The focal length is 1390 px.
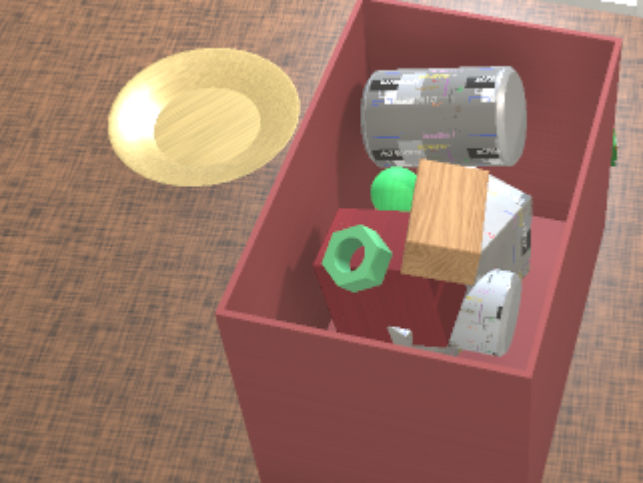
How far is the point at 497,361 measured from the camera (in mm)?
1088

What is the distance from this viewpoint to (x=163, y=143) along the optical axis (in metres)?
1.27

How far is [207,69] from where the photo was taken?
1.31 metres

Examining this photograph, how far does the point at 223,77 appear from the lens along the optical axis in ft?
4.28

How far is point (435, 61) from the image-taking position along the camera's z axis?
1.07 meters

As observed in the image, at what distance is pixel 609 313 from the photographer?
110.9 centimetres

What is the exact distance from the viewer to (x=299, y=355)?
88.4cm

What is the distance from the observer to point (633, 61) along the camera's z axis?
1282mm
